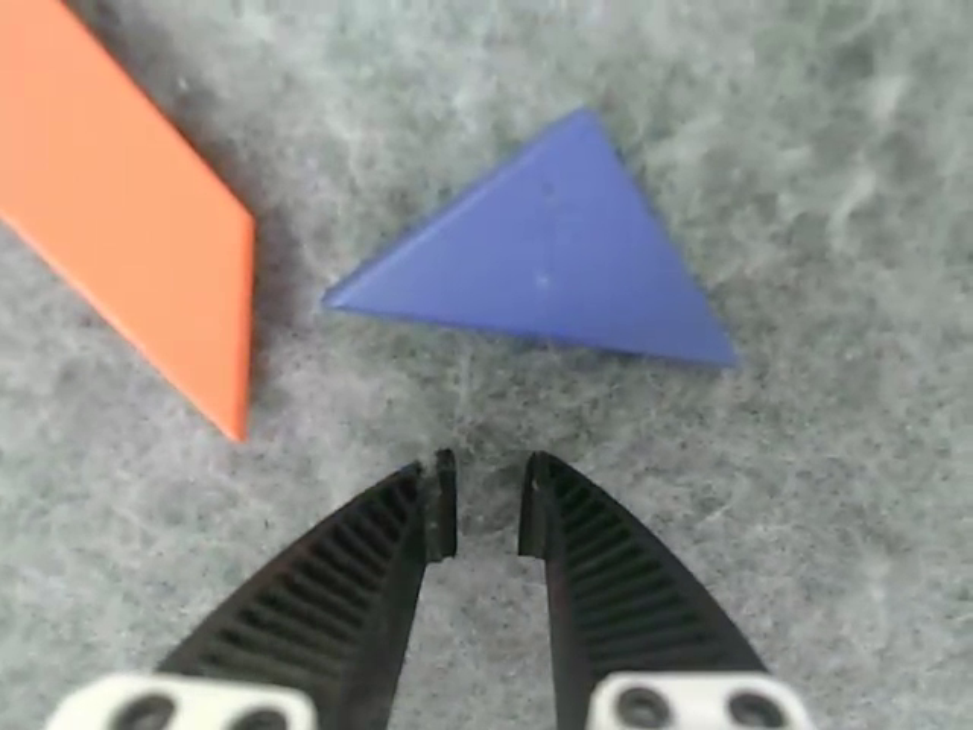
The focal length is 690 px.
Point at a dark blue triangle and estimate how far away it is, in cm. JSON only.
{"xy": [552, 250], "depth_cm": 10.0}
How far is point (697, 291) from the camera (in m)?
0.10
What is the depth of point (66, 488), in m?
0.12
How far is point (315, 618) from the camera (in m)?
0.09
